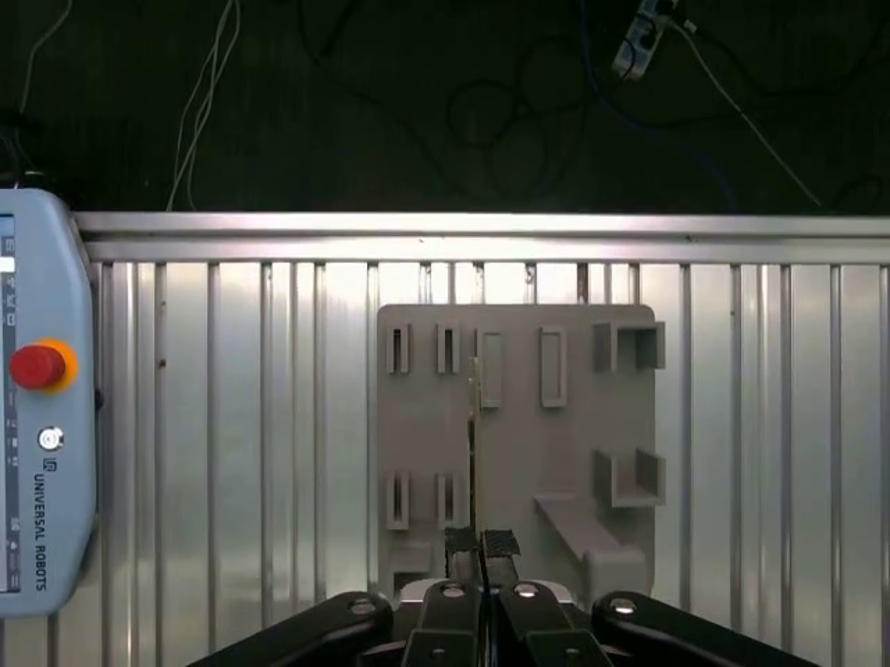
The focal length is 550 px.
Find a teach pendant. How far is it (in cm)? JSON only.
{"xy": [42, 418], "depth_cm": 37.4}
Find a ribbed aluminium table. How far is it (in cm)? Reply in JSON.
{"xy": [209, 418], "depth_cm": 41.1}
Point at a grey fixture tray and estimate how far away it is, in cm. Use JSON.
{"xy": [556, 443], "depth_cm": 40.9}
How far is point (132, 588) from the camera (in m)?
0.409
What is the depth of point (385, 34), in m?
1.249
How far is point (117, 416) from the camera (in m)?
0.409
